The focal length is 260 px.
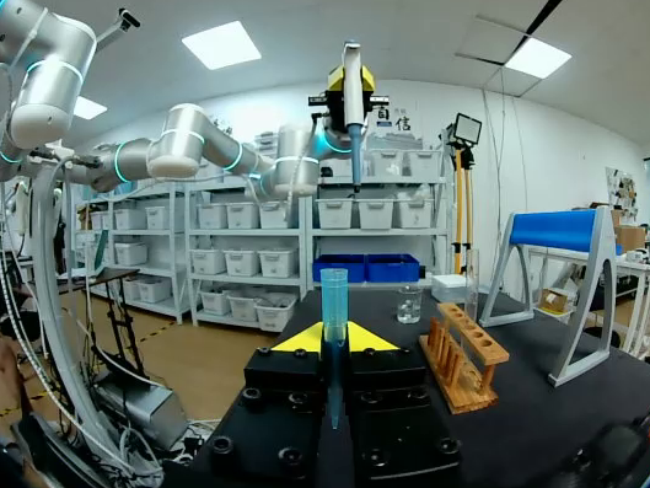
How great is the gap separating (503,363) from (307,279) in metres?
1.85

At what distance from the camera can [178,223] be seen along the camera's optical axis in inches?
100.09

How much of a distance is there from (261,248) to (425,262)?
1.69 metres

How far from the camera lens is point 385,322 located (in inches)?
24.54

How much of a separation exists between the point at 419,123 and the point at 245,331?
2.75 meters

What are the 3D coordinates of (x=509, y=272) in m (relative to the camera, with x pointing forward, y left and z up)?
(2.400, -2.087, -0.351)

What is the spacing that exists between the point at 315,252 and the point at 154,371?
5.799ft

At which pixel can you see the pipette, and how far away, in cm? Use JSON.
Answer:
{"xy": [353, 103], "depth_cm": 30.5}

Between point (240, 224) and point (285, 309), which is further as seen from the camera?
point (240, 224)

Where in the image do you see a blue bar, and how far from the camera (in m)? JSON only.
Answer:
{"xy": [558, 232], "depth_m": 0.316}

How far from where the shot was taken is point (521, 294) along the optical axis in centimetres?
239.3

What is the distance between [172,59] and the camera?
1773 millimetres

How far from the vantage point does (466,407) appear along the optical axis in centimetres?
25.0

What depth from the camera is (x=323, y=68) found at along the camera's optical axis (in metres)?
2.27

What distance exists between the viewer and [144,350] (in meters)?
1.63

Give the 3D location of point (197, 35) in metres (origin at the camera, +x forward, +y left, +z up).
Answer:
(1.452, 1.119, 1.736)

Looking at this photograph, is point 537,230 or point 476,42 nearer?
point 537,230

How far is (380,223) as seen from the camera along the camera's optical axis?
1964 mm

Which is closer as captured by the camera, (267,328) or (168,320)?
(267,328)
